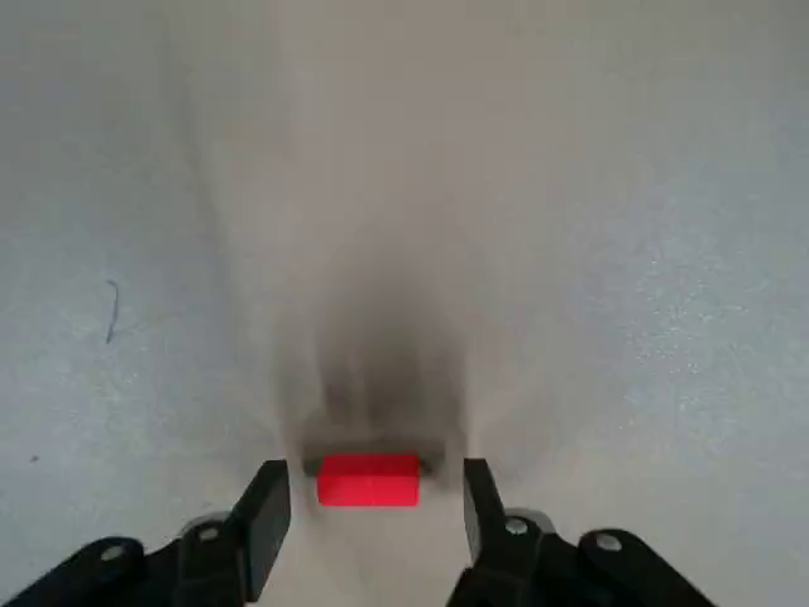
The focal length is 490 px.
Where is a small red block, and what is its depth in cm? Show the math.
Pixel: (352, 479)
Edge pixels: (317, 480), (419, 480)
Span in the image = 419 − 317 = 102 px
Actual span ≈ 3.1 cm
Distance = focal length × actual span ÷ span in the image = 490 × 3.1 ÷ 102 = 14.9 cm
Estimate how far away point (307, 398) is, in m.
0.156
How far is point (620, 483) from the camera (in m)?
0.160
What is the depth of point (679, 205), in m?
0.138
